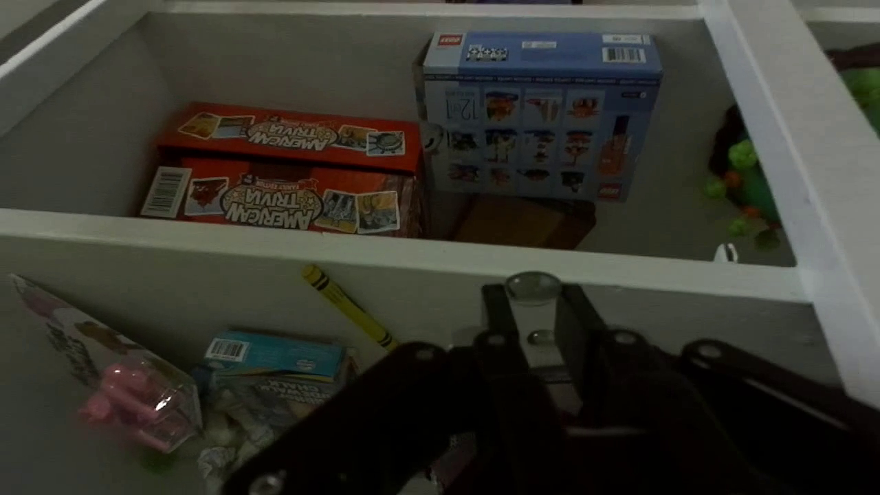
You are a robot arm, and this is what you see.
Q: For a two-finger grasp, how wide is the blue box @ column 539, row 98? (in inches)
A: 7.6
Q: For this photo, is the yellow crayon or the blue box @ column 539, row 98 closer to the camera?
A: yellow crayon
